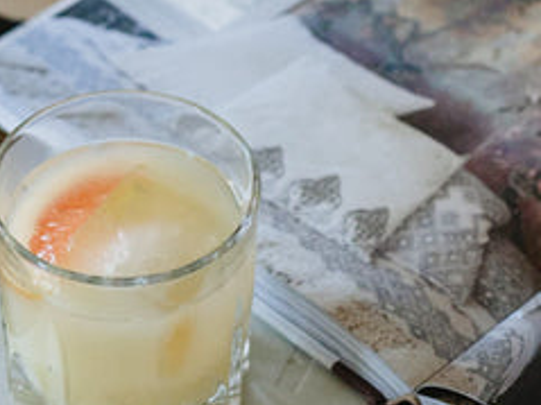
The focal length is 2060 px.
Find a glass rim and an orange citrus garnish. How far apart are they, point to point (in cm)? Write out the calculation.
Glass rim: pixel (127, 277), depth ≈ 59.7 cm
Orange citrus garnish: pixel (69, 216), depth ≈ 62.6 cm
Gap in the image plane ≈ 2.4 cm
Depth gap = 62.6 - 59.7 = 2.9 cm
Distance = sqrt(gap in the image plane^2 + depth gap^2) = sqrt(2.4^2 + 2.9^2) = 3.8 cm
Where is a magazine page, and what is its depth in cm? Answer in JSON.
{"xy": [304, 107], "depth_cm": 73.0}
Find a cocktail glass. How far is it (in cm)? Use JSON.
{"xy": [127, 322], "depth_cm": 59.5}
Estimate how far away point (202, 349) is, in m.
0.62
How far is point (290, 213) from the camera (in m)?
0.69
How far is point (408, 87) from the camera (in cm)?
74.2
